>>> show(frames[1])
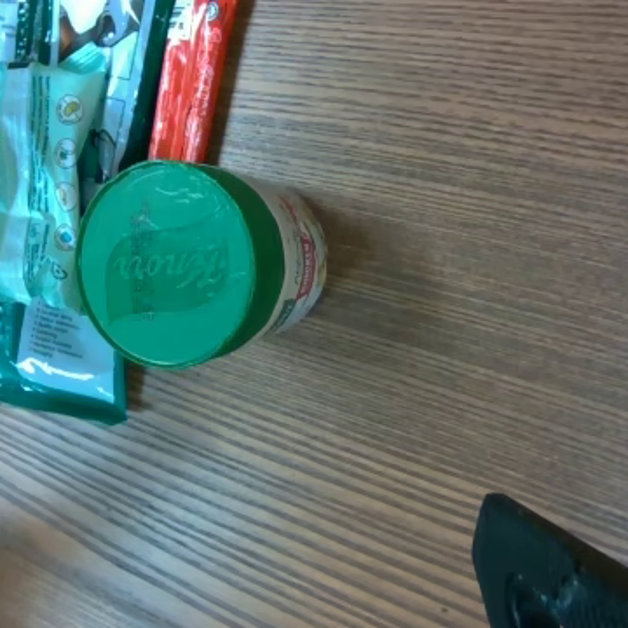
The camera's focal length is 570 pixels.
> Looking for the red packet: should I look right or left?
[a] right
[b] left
[b] left
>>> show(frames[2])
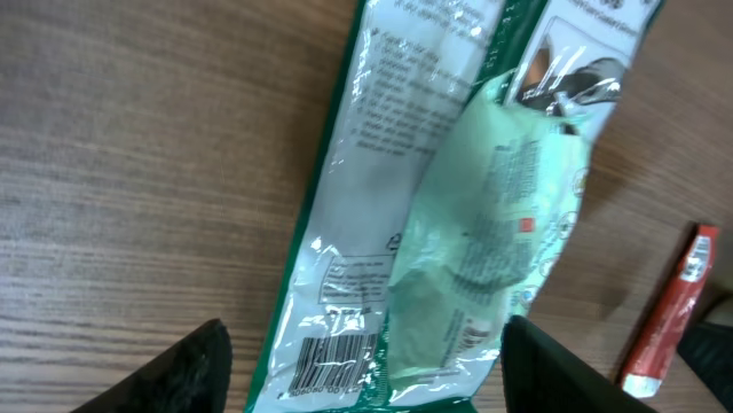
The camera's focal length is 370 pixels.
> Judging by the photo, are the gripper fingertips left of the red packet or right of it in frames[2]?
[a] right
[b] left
[b] left
